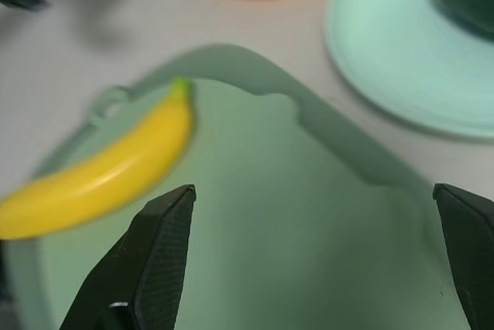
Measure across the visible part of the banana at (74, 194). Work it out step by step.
Real size ~ 14.4 cm
Endpoints: (9, 239), (193, 114)
Apparent size = sqrt((193 - 9)**2 + (239 - 114)**2) = 222 px
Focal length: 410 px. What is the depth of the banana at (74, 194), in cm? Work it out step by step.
Depth = focal length * real size / apparent size = 410 * 14.4 / 222 = 26.6 cm
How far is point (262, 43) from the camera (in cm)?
29.4
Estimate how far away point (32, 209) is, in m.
0.252
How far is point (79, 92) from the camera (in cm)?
33.5
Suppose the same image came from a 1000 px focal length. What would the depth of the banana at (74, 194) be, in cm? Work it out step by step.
Depth = focal length * real size / apparent size = 1000 * 14.4 / 222 = 64.9 cm
